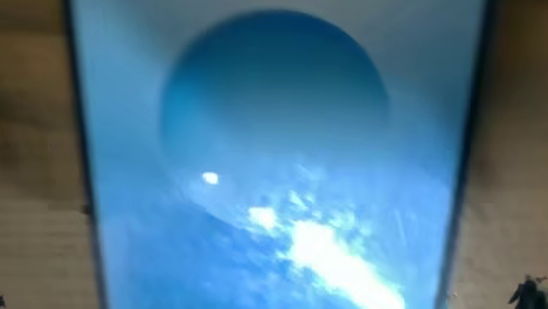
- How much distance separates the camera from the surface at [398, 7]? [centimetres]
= 10.0
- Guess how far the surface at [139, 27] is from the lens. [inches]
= 4.0
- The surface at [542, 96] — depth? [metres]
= 0.107
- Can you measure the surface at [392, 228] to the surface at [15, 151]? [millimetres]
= 82
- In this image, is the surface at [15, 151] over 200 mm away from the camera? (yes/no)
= No.
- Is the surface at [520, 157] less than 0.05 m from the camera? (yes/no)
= No.
